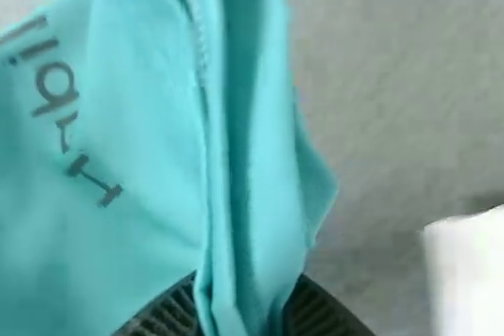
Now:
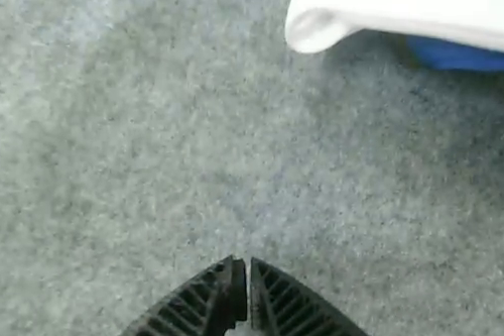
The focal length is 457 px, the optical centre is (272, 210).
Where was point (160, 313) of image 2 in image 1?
on the gripper
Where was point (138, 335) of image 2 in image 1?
on the gripper
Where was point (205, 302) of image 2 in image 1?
on the gripper
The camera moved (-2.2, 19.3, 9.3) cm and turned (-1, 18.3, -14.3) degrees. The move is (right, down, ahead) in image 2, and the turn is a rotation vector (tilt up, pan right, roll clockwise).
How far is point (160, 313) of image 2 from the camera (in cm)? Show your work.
In image 1: it moves with the camera, so can't triangulate
Depth by eye ≈ 10.5 cm
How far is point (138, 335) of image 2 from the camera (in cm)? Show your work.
In image 1: it moves with the camera, so can't triangulate
Depth by eye ≈ 9.8 cm
